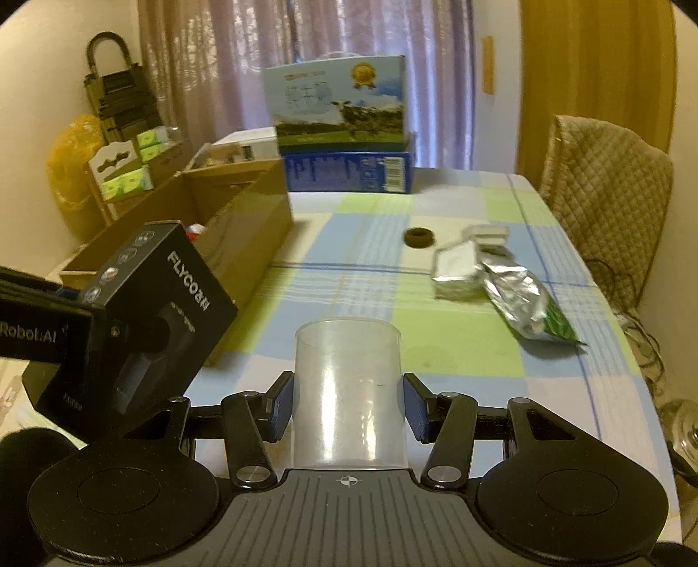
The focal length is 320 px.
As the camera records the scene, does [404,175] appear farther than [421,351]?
Yes

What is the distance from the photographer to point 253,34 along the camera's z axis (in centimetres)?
122.1

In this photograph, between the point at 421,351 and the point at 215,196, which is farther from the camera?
the point at 215,196

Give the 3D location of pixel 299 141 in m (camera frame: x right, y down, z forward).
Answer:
(-0.103, -0.338, 0.627)

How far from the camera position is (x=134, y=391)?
0.450ft

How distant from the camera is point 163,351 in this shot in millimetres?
156

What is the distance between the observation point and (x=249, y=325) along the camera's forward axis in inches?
15.42

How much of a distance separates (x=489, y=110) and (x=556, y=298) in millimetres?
943

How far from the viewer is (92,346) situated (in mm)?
107

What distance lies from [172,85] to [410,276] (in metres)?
2.028

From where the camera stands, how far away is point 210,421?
0.082 metres

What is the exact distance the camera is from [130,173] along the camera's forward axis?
1027 millimetres

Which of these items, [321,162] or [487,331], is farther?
[321,162]

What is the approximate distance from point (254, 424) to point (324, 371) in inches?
2.07

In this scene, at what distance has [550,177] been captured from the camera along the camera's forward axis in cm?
67.3

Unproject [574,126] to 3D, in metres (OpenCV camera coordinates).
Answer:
(0.538, -0.417, 0.553)

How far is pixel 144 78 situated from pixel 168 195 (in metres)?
1.855
